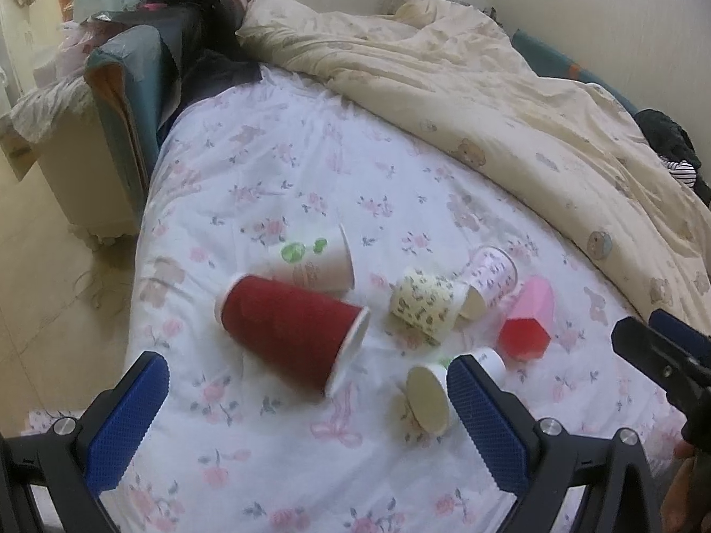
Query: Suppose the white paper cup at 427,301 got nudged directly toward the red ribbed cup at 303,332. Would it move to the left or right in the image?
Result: left
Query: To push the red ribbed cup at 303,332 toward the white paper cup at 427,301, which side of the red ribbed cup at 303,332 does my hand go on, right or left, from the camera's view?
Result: left
